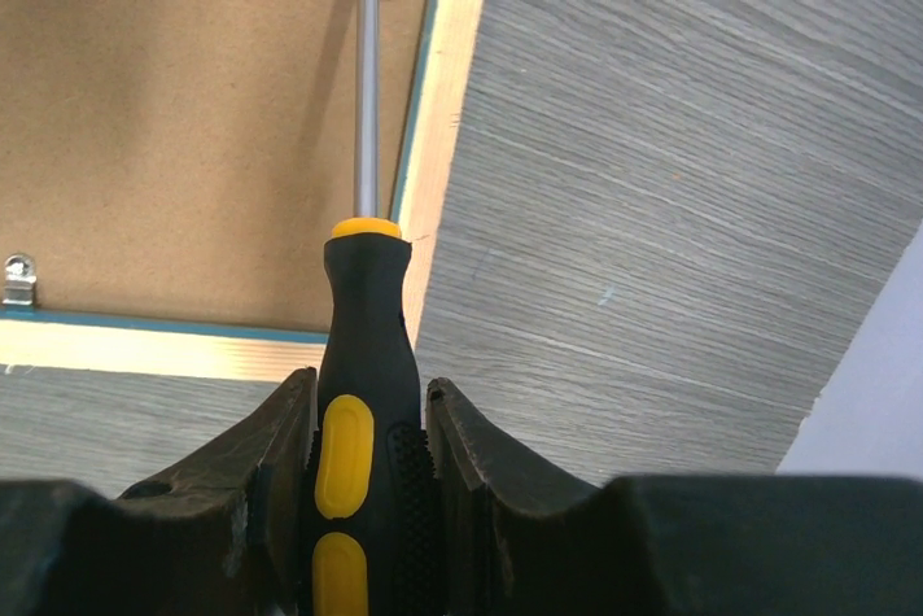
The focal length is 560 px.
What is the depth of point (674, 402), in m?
0.26
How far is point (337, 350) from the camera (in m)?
0.12
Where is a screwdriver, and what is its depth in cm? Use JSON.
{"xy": [368, 537], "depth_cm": 10.1}
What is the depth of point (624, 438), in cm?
26.0
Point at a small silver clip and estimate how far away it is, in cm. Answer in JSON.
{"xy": [21, 279], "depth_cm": 17.7}
